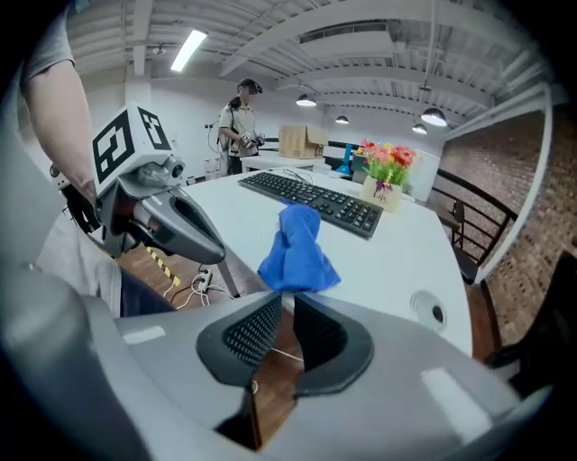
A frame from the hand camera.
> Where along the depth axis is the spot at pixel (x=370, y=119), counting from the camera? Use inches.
It's about 145.8 inches away.
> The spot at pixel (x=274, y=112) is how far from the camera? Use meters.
3.356 meters from the camera.
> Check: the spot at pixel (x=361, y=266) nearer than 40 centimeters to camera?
Yes
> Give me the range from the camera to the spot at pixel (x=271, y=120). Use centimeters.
Depth: 340.8 centimeters.
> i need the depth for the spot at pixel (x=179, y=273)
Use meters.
I'd say 0.911 meters.
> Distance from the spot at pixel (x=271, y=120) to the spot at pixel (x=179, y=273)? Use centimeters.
Just about 435.0 centimeters.
